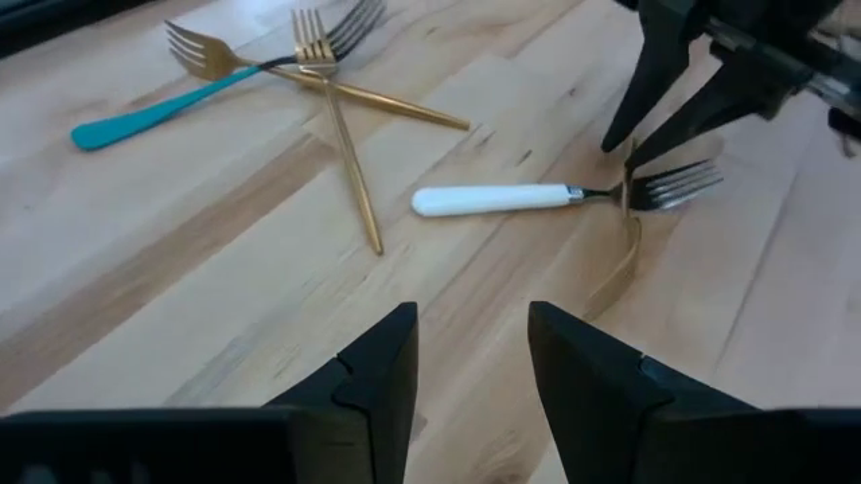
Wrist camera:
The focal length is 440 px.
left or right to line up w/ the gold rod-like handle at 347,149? The gold rod-like handle at 347,149 lies to the gripper's left.
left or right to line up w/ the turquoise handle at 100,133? The turquoise handle at 100,133 lies to the gripper's left.
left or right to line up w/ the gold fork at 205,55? The gold fork at 205,55 lies to the gripper's left.
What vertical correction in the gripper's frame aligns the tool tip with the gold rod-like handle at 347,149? The TCP, moving up or down in gripper coordinates to center on the gold rod-like handle at 347,149, needs to go 0.8 inches up.
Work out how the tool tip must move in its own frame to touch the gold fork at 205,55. Using the gripper's own axes, the move from the fingertips to the gold fork at 205,55 is 6.3 inches left, 3.0 inches up and 8.3 inches forward.
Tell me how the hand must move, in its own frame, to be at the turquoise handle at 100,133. The fingertips will meet the turquoise handle at 100,133 after a gripper-frame move of 8.1 inches left, 1.2 inches up and 6.4 inches forward.
